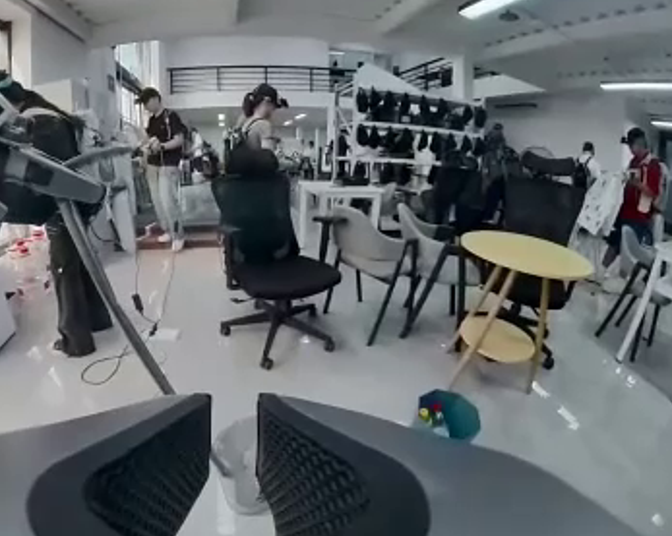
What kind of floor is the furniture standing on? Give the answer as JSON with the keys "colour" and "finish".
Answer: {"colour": "white", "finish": "glossy"}
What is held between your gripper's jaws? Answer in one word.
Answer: Nothing
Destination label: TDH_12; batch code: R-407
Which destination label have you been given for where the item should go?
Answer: The label is TDH_12
Tell me if the spot at pixel (301, 333) is nearer to the camera than 1 m. Return a boolean.
Answer: False
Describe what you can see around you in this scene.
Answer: You are in a bright, open indoor space with a shiny pale floor, black office chairs, grey chairs and a round yellow two-tier table. Several people are standing around the room, and a white rack holding rows of dark items stands in the background. An upper level with a dark railing is visible behind it.
Now find how far the spot at pixel (293, 266) is from the black office chair at (272, 254). Use m. Leave out the unit.
Answer: 0.23
